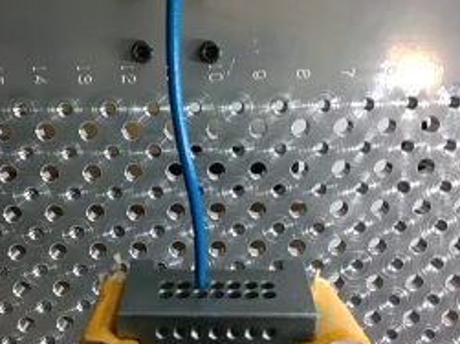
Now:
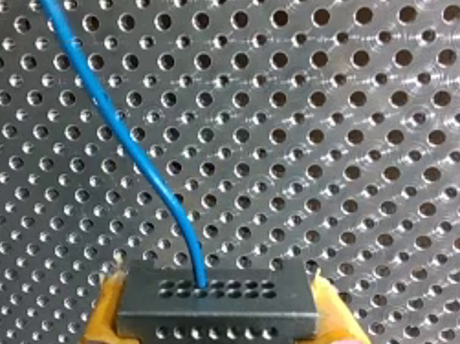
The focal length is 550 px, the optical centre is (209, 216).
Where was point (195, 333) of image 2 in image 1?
moved
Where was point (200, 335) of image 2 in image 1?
moved
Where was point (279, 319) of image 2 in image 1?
moved
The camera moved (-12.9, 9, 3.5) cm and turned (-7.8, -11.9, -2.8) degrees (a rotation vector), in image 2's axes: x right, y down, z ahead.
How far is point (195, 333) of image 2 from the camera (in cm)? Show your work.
Match in image 1: it moved, so can't triangulate
Depth ≈ 11.3 cm
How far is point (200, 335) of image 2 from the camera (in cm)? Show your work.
Match in image 1: it moved, so can't triangulate
Depth ≈ 11.3 cm
